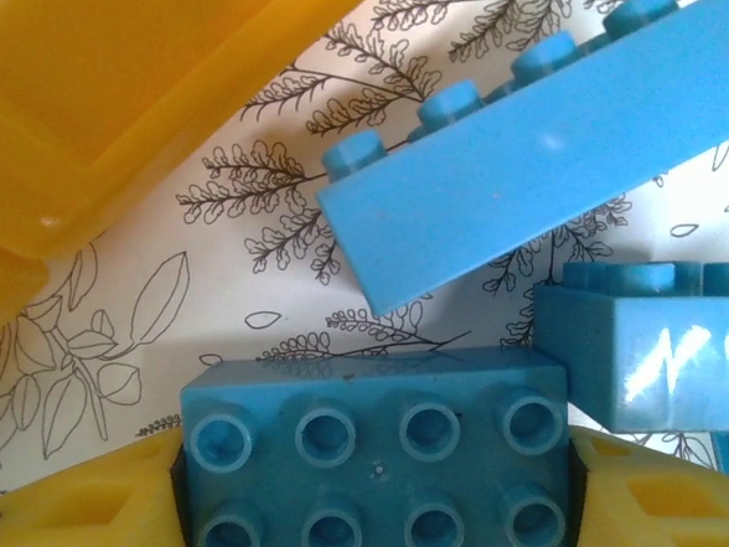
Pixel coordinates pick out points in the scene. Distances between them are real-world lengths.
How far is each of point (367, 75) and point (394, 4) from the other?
15 millimetres

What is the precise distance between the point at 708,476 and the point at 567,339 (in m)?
0.027

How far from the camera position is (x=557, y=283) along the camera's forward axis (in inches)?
3.81

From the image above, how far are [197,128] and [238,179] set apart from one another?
0.089 feet

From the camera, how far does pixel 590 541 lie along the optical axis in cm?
7.1

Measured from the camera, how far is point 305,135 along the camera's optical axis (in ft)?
0.313

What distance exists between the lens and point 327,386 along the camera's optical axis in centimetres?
7.8

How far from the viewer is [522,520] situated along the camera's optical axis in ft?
0.253

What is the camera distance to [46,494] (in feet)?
0.231

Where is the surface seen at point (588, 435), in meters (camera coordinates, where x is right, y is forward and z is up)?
(0.039, 0.084, -0.029)

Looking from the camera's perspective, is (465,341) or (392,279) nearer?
(392,279)

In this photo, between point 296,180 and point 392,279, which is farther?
point 296,180

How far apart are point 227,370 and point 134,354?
23 millimetres

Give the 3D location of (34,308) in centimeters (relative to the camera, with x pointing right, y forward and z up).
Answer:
(-6.6, 9.6, -0.7)

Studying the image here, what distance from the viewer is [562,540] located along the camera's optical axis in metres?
0.078

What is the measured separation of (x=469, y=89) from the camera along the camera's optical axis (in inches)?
2.68
